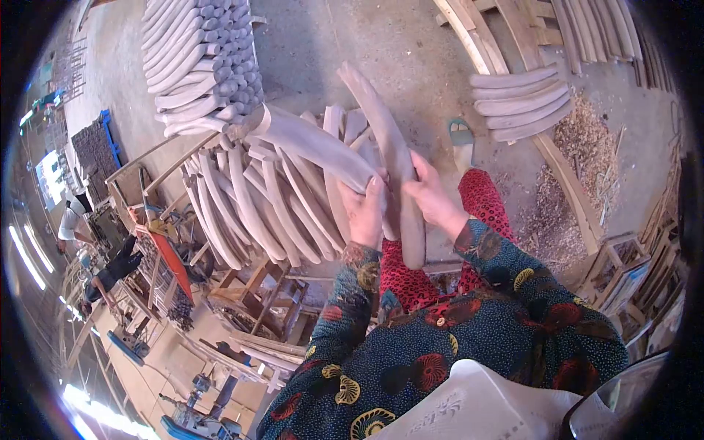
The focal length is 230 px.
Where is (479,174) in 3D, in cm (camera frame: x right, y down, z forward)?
(45.2, -12.5, 71.5)

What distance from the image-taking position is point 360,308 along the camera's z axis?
35.1 cm

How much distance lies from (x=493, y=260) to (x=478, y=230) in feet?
0.185

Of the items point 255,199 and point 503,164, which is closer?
point 255,199

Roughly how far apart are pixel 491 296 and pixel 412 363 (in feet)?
0.433

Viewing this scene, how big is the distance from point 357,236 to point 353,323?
14.8 cm

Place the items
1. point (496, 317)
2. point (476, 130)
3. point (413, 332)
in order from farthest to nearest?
point (476, 130), point (413, 332), point (496, 317)

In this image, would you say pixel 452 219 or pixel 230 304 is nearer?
pixel 452 219

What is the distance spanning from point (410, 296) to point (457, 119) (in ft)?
2.411

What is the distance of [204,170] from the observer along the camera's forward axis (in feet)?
1.909

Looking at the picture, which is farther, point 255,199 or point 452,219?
point 255,199

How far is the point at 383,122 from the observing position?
0.370 metres

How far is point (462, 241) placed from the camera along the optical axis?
0.331 metres

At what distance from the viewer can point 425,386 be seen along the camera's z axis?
0.157 meters

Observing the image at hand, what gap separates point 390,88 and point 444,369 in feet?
3.124

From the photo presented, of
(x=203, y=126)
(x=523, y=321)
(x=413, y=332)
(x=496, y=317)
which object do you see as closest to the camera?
(x=523, y=321)

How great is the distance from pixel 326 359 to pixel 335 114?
55.0 centimetres

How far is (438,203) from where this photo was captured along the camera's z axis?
1.096 feet

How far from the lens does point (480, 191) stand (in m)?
0.602

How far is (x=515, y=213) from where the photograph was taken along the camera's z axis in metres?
1.018

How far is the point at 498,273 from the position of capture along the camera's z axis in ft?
0.983

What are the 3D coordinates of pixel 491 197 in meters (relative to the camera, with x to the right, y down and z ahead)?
(0.396, -0.034, 0.558)

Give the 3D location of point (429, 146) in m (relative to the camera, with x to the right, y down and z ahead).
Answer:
(0.343, -0.282, 0.951)
